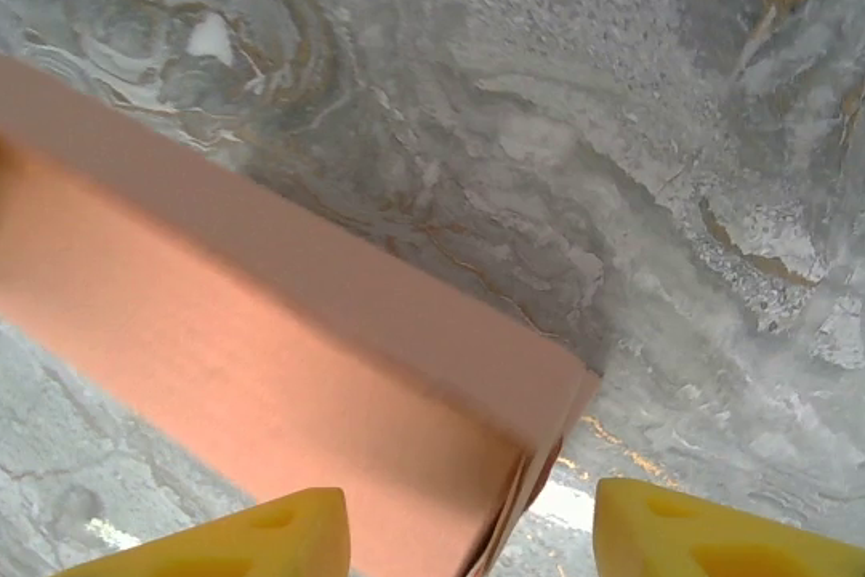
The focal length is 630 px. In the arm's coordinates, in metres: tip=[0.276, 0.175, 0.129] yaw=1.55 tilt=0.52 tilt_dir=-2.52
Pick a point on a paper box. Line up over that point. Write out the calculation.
Paper box: at (292, 353)
Going straight down, the gripper lands at: (585, 370)
Offset right in the picture ≈ -0.039 m
Offset up in the picture ≈ 0.021 m
Picture right, in the arm's axes = (cos(yaw), sin(yaw)) = (cos(1.55), sin(1.55)) = (0.021, 1.000)
Picture up, in the arm's axes = (-sin(yaw), cos(yaw)) = (-1.000, 0.021)
Move = offset right × picture right + offset up × picture up = -0.039 × (0.021, 1.000) + 0.021 × (-1.000, 0.021) = (-0.022, -0.039) m
Target = tip + move = (0.276, 0.175) + (-0.022, -0.039) = (0.254, 0.136) m
Distance to move = √((-0.022)² + (-0.039)²) = 0.045 m
Already lined up (within 0.02 m)? 0.045 ≥ 0.02, so no
